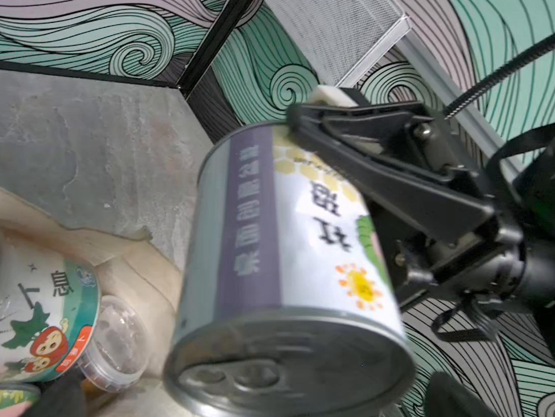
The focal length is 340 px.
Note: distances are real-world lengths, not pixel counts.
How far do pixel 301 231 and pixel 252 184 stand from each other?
25 millimetres

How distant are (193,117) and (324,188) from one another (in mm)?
707

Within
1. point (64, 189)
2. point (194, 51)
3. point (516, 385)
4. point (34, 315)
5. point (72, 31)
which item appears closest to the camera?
point (34, 315)

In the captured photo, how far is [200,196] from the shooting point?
5.29 inches

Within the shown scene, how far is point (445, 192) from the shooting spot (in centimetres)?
13.3

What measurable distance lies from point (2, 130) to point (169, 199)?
0.254 m

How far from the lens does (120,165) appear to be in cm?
55.2

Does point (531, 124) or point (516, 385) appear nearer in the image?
point (531, 124)

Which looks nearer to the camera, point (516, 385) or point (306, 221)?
point (306, 221)

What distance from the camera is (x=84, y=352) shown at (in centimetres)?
23.5

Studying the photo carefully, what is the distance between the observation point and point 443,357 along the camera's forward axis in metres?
0.699

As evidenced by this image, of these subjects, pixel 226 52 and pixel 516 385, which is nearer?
pixel 516 385

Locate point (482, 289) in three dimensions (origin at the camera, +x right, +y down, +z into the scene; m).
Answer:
(0.098, 0.036, 0.174)

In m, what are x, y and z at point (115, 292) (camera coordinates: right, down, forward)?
(-0.132, 0.063, 0.271)

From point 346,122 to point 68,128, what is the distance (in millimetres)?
530

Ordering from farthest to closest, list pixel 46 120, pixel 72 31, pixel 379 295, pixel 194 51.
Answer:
pixel 194 51 → pixel 72 31 → pixel 46 120 → pixel 379 295

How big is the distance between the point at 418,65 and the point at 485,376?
1.773ft

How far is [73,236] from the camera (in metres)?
0.213

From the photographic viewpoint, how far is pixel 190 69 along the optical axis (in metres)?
0.797

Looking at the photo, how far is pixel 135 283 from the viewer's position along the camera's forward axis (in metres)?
0.270

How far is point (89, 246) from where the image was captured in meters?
0.228

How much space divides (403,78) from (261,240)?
23.58 inches

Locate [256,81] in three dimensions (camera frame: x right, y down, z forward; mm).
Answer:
(-50, -268, 752)
